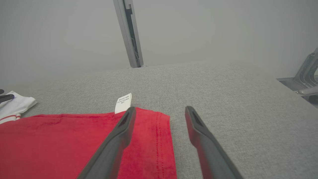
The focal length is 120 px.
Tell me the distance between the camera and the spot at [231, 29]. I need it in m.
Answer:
0.549 meters.
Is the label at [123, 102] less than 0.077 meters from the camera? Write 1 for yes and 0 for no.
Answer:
0
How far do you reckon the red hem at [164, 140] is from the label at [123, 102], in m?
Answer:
0.082 meters.
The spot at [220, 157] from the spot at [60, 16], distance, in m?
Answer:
0.704 meters.
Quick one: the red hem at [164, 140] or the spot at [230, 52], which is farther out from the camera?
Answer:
The spot at [230, 52].
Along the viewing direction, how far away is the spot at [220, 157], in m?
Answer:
0.062 meters.
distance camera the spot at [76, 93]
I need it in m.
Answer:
0.253 meters.
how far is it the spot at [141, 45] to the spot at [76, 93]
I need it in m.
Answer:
0.419 meters.
